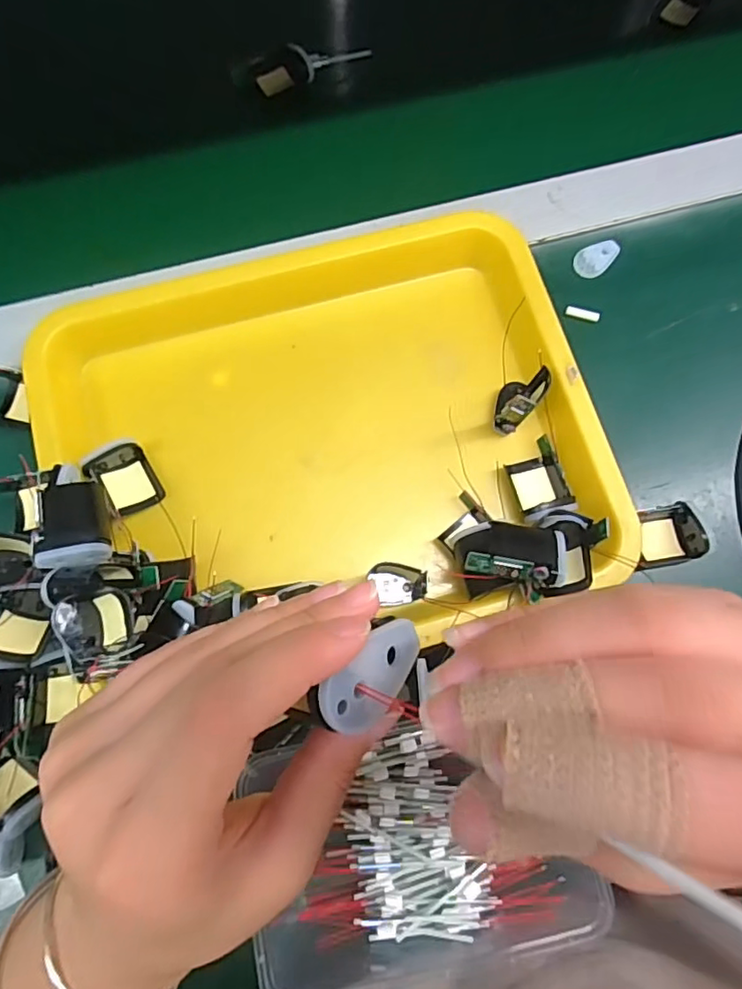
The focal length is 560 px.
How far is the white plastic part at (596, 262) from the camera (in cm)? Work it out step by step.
Edges: (573, 271), (620, 248)
True size ≈ 3.8 cm
Size in the image = √((620 - 573)² + (271 - 248)²) = 52 px
Distance = focal length · true size / size in the image = 560 · 3.8 / 52 = 40.9 cm
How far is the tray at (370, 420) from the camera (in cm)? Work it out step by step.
Edges: (26, 405), (595, 409)
True size ≈ 35.9 cm
Size in the image = √((595 - 26)² + (409 - 405)²) = 569 px
Distance = focal length · true size / size in the image = 560 · 35.9 / 569 = 35.3 cm
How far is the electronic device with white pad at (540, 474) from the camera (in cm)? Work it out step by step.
Edges: (541, 436), (573, 512)
True size ≈ 5.2 cm
Size in the image = √((573 - 541)² + (512 - 436)²) = 82 px
Distance = focal length · true size / size in the image = 560 · 5.2 / 82 = 35.5 cm
